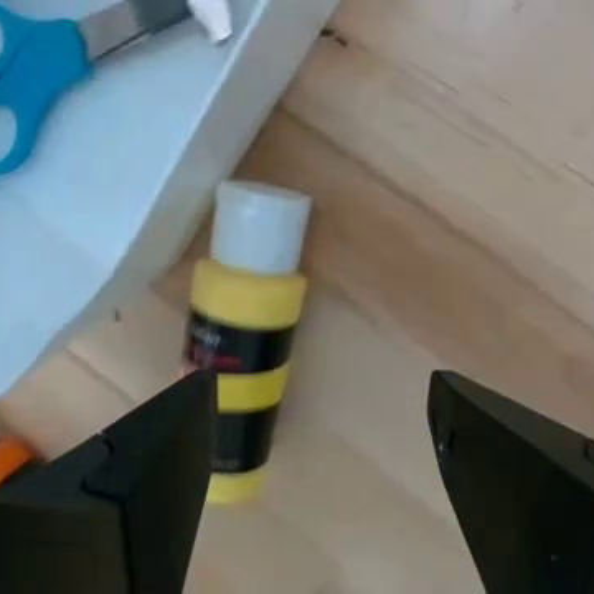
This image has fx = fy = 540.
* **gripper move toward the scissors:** 93 millimetres to the left / 62 millimetres up / 90 millimetres forward.
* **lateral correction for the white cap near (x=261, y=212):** Left.
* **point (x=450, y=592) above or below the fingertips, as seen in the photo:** Below.
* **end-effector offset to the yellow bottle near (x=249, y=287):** 17 millimetres to the left / 7 millimetres up / 43 millimetres forward.
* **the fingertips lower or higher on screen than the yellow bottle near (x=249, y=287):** Lower.
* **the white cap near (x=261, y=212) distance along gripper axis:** 45 millimetres.
